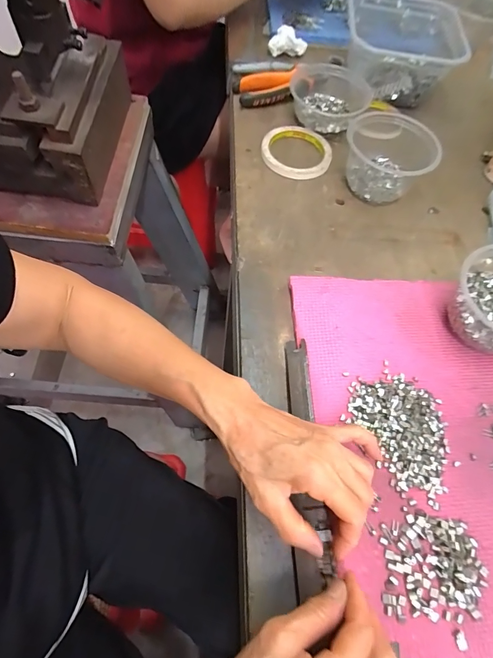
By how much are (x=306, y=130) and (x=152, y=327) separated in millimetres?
393

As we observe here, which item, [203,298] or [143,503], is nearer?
[143,503]

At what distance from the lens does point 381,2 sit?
62.0cm

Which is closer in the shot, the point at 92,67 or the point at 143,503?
the point at 143,503

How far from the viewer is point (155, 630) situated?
721 millimetres

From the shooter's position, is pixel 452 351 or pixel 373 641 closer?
pixel 373 641

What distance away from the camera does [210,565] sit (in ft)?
1.079

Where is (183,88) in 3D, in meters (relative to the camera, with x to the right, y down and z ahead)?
(-0.128, -0.481, 0.773)

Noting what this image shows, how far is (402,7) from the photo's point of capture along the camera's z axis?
0.630 m

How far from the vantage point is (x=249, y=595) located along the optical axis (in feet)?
0.876

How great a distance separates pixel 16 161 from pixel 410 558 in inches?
23.54

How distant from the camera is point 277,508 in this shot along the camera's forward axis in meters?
0.248

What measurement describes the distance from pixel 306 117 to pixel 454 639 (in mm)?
610

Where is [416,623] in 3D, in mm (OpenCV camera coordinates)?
(132, 228, 256)

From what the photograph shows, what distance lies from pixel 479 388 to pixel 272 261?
0.851 feet

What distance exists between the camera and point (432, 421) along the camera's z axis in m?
0.333

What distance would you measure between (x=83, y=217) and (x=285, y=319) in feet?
1.003

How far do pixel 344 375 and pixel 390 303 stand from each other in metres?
0.111

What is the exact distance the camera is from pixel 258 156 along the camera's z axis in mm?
521

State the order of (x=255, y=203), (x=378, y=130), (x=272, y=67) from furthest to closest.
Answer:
(x=272, y=67) → (x=378, y=130) → (x=255, y=203)

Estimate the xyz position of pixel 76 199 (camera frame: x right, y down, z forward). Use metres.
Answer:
(-0.227, -0.169, 0.488)

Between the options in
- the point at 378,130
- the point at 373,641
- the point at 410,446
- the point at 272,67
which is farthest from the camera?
the point at 272,67

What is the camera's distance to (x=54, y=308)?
30.5cm
